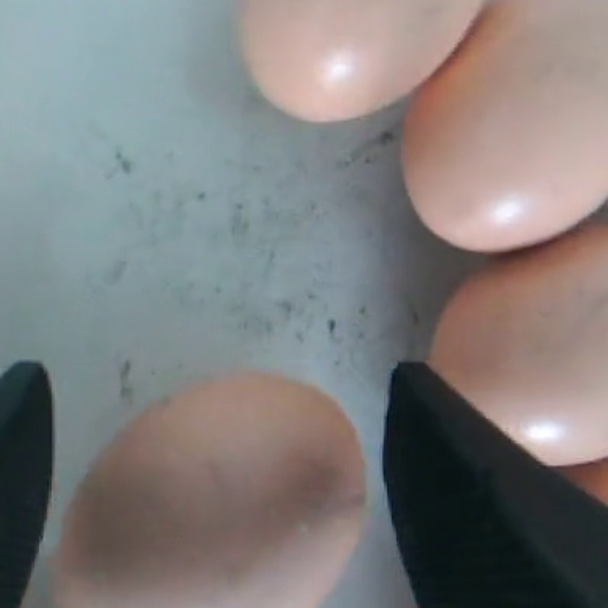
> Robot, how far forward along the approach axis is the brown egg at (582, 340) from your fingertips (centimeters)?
1.8 centimeters
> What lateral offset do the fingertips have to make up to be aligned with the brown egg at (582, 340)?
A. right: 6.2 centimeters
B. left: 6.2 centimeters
A
